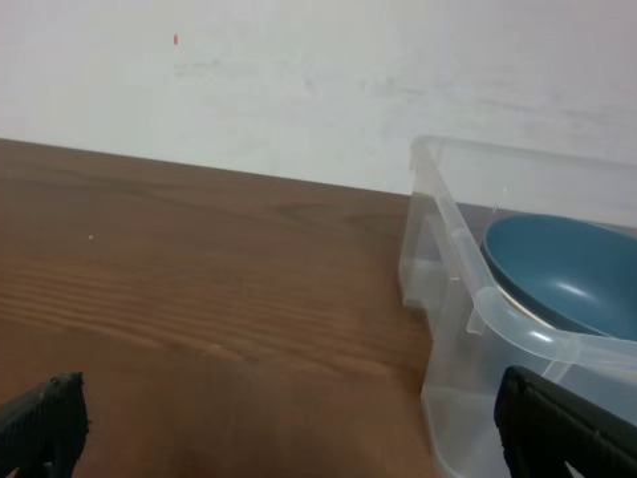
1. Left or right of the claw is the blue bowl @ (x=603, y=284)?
right
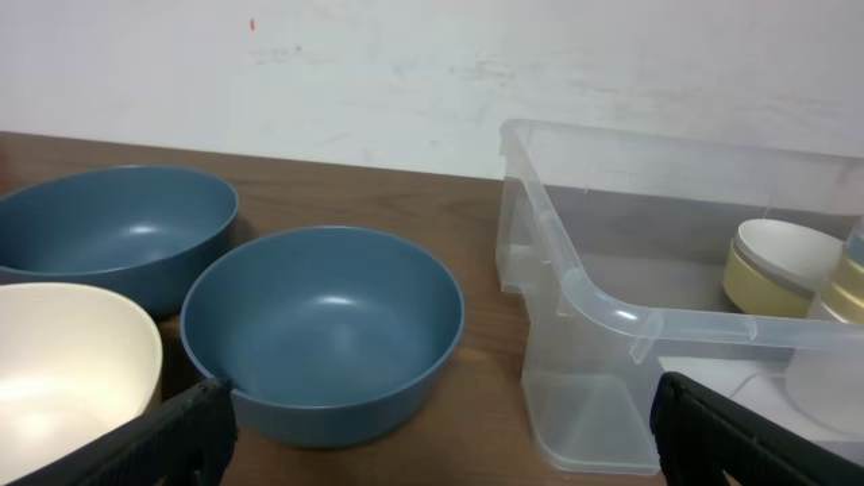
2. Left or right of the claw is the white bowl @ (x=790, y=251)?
right
